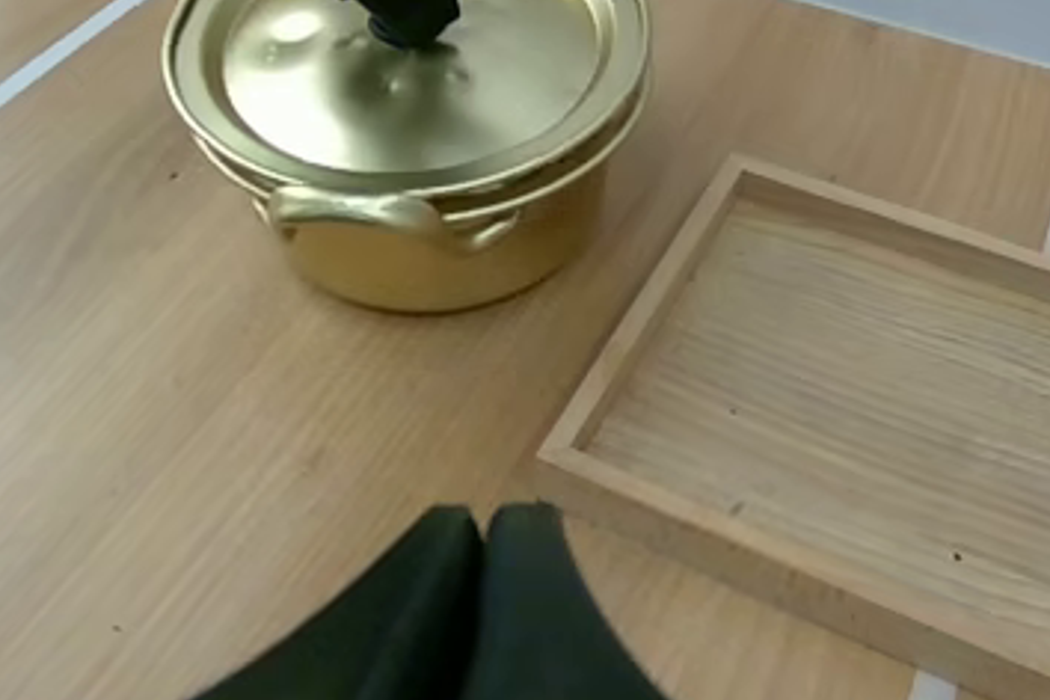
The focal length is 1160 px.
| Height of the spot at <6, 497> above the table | 0 centimeters |
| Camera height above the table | 33 centimeters |
